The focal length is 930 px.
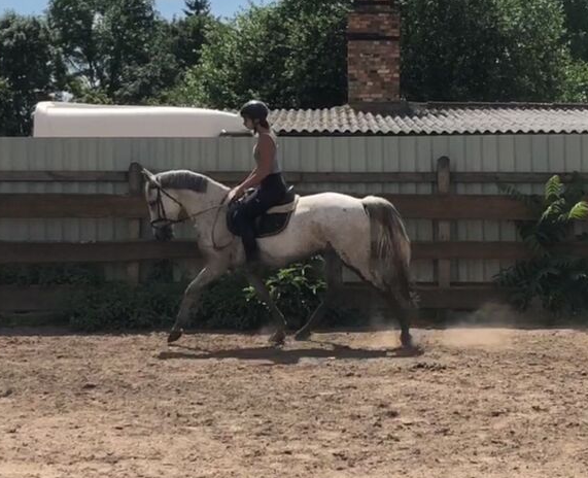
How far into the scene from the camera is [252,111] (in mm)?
8929

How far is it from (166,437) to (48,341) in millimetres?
4245

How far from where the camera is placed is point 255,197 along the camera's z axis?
30.4 ft

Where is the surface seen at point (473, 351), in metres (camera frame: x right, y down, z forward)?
(1.74, 1.09, 8.97)

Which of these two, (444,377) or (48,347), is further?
(48,347)

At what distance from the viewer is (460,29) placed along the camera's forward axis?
1063 inches

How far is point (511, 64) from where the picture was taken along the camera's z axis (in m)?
27.3

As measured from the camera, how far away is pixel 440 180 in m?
11.1

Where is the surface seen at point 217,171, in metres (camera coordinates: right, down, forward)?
(-0.92, -0.82, 11.22)

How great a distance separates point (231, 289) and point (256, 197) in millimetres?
1733

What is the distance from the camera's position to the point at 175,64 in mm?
57048

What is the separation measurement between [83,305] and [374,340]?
3.39 metres

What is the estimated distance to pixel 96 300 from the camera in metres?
10.7

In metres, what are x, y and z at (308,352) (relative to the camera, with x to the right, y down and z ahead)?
(0.14, 1.10, 8.99)

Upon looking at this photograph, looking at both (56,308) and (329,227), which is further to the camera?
(56,308)

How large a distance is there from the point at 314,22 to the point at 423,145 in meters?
16.2

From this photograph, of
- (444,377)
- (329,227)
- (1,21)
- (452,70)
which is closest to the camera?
(444,377)

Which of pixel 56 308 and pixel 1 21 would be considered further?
pixel 1 21

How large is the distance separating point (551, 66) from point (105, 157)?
20578mm

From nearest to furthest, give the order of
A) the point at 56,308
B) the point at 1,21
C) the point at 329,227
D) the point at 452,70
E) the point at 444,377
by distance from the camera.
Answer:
the point at 444,377, the point at 329,227, the point at 56,308, the point at 452,70, the point at 1,21

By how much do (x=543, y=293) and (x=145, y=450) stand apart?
21.0 ft

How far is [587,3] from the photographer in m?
52.3

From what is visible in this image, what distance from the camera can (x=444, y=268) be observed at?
11.1 meters
